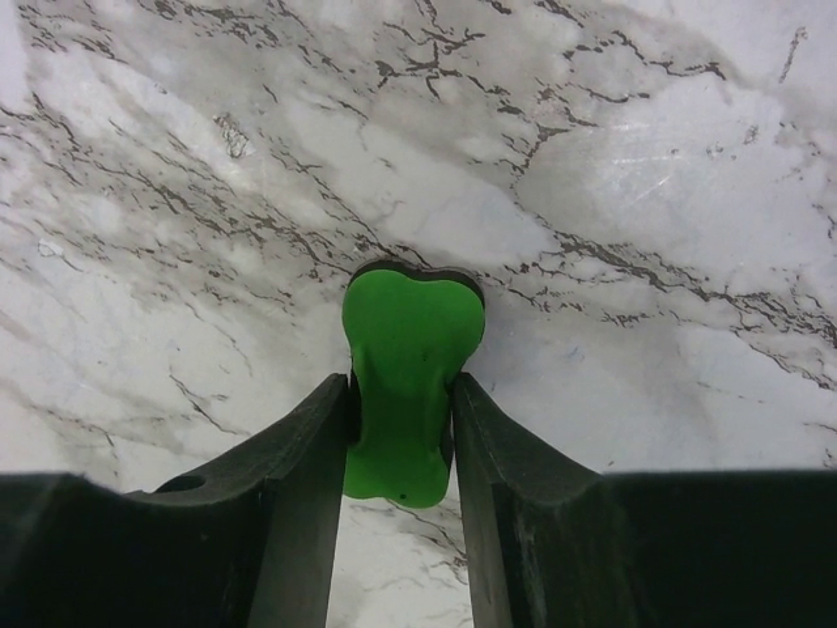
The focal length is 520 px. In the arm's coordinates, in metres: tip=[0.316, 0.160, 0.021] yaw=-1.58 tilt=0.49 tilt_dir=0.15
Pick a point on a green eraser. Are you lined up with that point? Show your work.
Green eraser: at (413, 323)
Where the gripper would land: (401, 384)
Offset right in the picture ≈ 0.005 m
Offset up in the picture ≈ 0.023 m
Picture right, in the arm's axes = (cos(yaw), sin(yaw)) = (cos(-1.58), sin(-1.58)) = (-0.009, -1.000)
Picture up, in the arm's axes = (-sin(yaw), cos(yaw)) = (1.000, -0.009)
Move = offset right × picture right + offset up × picture up = 0.005 × (-0.009, -1.000) + 0.023 × (1.000, -0.009) = (0.023, -0.005) m
Target = tip + move = (0.316, 0.160) + (0.023, -0.005) = (0.339, 0.155) m
Length of the move = √(0.023² + (-0.005)²) = 0.024 m
Lined up (within 0.02 m)? 0.024 ≥ 0.02, so no
